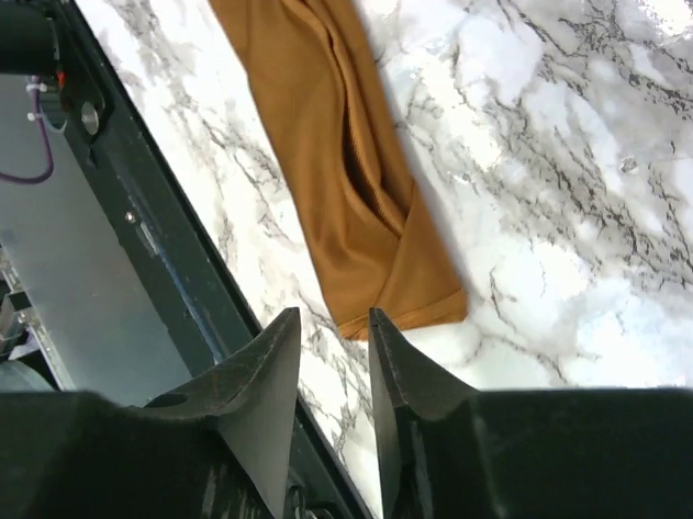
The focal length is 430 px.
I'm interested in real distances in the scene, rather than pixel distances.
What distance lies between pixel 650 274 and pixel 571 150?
0.207ft

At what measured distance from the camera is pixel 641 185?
17.5cm

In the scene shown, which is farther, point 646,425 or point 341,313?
point 341,313

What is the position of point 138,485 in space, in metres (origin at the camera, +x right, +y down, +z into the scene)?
(-0.021, 0.023, 0.043)

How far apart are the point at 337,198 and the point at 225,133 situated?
4.90 inches

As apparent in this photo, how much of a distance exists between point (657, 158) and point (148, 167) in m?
0.39

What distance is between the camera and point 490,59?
19.6 cm

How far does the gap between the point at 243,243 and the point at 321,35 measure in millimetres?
171

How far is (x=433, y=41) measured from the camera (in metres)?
0.21

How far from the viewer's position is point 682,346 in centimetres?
18.1

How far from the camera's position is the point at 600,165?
0.595 ft

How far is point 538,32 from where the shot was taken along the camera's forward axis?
182 millimetres

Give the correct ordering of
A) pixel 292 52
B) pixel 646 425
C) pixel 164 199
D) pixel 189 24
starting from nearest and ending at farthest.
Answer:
pixel 646 425 → pixel 292 52 → pixel 189 24 → pixel 164 199

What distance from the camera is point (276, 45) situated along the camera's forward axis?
244 mm

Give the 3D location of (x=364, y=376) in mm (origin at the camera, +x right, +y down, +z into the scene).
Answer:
(12, 82, 301)

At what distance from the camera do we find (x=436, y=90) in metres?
0.22

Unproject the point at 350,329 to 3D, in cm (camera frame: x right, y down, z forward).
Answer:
(0.3, 4.3, 26.1)

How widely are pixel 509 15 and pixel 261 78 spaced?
0.462ft

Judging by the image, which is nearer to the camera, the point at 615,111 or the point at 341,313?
the point at 615,111

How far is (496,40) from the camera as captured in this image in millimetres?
192

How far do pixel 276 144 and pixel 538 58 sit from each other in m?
0.15

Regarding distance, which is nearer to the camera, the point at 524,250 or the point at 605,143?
the point at 605,143

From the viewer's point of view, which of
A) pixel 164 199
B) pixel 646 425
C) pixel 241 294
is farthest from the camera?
pixel 164 199
